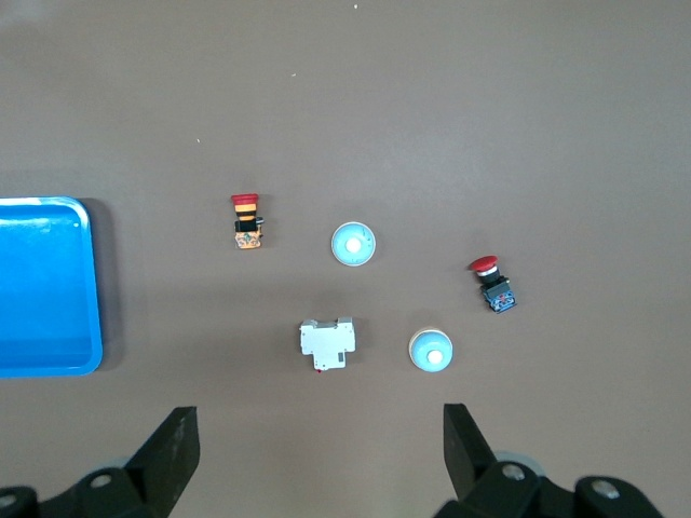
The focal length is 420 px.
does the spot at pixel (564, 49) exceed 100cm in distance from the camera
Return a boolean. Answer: false
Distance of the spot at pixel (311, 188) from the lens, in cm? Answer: 60.8cm
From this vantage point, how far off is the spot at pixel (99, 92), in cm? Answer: 59.7cm
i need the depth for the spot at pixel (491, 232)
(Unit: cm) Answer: 60.9cm
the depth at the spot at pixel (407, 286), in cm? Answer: 62.2cm
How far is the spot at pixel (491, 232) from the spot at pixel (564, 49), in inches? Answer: 10.7in
